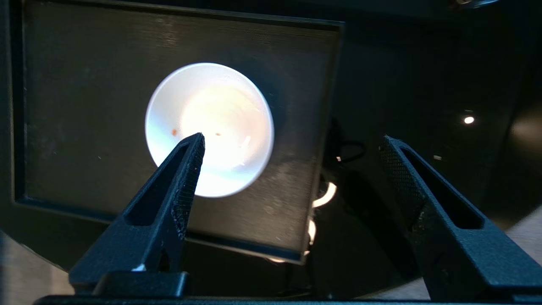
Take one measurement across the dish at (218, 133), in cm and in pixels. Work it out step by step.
True span ≈ 12.9 cm
Endpoints: (157, 87), (264, 168)
Span in the image = √((264 − 157)² + (168 − 87)²) = 134 px
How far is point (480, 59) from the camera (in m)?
0.259
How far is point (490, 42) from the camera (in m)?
0.256
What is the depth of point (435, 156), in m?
0.276
